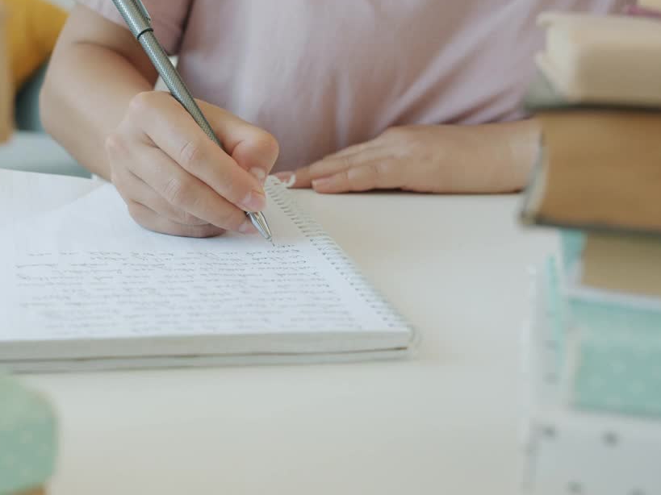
How far does the silver pen seen at (162, 62) lie from the point of view of this shot?
Answer: About 27 inches
